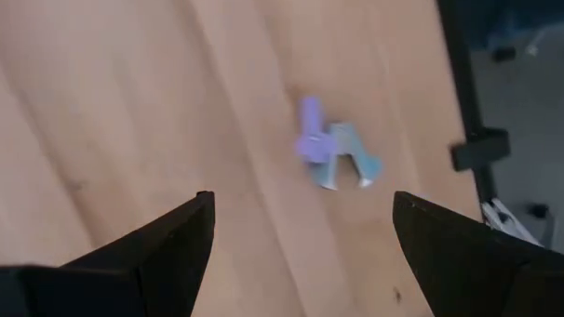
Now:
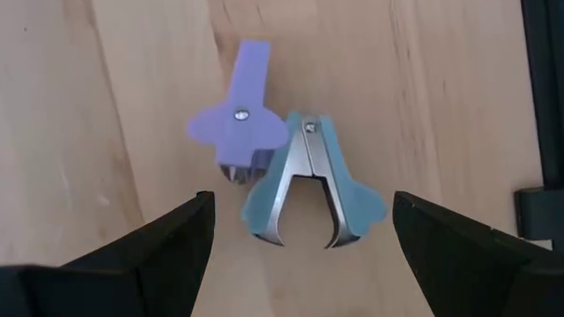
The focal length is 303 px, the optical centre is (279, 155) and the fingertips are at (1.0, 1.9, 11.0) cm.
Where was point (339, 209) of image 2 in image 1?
[360, 168]
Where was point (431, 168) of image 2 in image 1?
[404, 140]
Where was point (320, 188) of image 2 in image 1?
[344, 158]
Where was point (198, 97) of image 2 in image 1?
[281, 122]
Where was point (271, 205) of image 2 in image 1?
[328, 172]
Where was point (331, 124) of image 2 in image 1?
[351, 126]
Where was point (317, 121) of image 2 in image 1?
[344, 126]
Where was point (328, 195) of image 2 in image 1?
[352, 161]
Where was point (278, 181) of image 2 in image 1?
[330, 160]
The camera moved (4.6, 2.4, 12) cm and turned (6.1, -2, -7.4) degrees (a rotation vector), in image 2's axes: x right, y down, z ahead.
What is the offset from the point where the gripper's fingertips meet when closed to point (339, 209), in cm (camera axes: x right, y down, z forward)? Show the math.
Same point in image 1: (360, 168)
Lens distortion: small
Corrected for the turn = (360, 168) rotated by (-6.1, 2, 7.4) degrees = (368, 212)
Shift in x = 368 - 339 = 29 px
Pixels from centre = 368 - 279 = 89 px
Depth = (focal length * move right - pixels from centre * move ahead) / shift = (303 * 4.6 - 89 * 12) / 29 = (1393.8 - 1068) / 29 = 325.8 / 29 = 11.2 cm
Right of the camera = (x - centre x) * depth / focal length = (339 - 279) * 11.2 / 303 = 2.2 cm
Down from the camera = (y - centre y) * depth / focal length = (209 - 155) * 11.2 / 303 = 2.0 cm
From the fingertips = (right, down, depth) - fingertips = (2.2, 2.0, 11.2) - (1.0, 1.9, 11.0) = (1.2, 0.1, 0.2) cm
Would the fingertips close on that exact spot? yes
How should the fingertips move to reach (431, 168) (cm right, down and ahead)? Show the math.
Same point in image 1: (404, 140)
Lens distortion: small
Corrected for the turn = (404, 140) rotated by (-6.1, 2, 7.4) degrees = (416, 189)
Shift in y = 189 - 168 = 21 px
Pixels from centre = 189 - 155 = 34 px
Depth = (focal length * move down - pixels from centre * move ahead) / shift = (303 * 2.4 - 34 * 12) / 21 = (727.2 - 408) / 21 = 319.2 / 21 = 15.2 cm
Right of the camera = (x - centre x) * depth / focal length = (431 - 279) * 15.2 / 303 = 7.6 cm
Down from the camera = (y - centre y) * depth / focal length = (168 - 155) * 15.2 / 303 = 0.7 cm
From the fingertips = (right, down, depth) - fingertips = (7.6, 0.7, 15.2) - (1.0, 1.9, 11.0) = (6.6, -1.2, 4.2) cm
Would the fingertips close on that exact spot? no
